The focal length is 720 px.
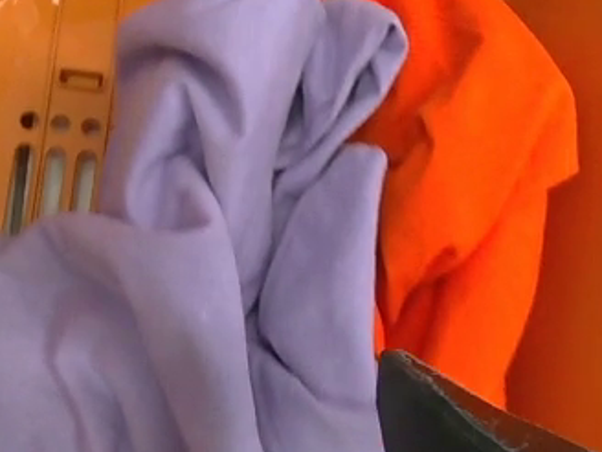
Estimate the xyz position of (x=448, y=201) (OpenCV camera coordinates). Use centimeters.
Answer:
(4.7, -0.8, 24.1)

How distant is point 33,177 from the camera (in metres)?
0.35

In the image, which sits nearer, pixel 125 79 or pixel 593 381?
pixel 593 381

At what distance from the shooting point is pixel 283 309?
24.2 cm

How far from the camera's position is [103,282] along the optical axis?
25.8 cm

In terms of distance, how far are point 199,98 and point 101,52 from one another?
0.530 ft

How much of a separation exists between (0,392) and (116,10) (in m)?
0.21

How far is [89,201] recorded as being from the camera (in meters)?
0.36

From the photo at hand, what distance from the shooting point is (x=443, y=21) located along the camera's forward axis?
0.27 m

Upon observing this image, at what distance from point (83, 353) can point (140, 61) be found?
0.12 m

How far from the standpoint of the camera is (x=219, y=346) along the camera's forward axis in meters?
0.21

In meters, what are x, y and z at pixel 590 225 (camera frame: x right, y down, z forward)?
(0.099, 0.000, 0.259)

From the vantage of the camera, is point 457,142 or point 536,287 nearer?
point 457,142

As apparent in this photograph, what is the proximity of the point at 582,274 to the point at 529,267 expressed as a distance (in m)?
0.02

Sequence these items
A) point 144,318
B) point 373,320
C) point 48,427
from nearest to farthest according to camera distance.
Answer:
1. point 144,318
2. point 373,320
3. point 48,427

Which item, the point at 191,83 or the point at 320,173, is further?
the point at 320,173

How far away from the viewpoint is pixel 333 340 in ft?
0.75

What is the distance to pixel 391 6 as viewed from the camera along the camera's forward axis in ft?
0.94

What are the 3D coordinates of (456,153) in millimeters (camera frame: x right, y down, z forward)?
(50, -24, 242)

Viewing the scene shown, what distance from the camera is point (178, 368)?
0.22 metres

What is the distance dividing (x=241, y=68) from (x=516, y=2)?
0.480 ft

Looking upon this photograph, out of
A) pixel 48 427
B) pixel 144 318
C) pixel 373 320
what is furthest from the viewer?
pixel 48 427

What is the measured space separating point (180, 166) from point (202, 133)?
16 millimetres
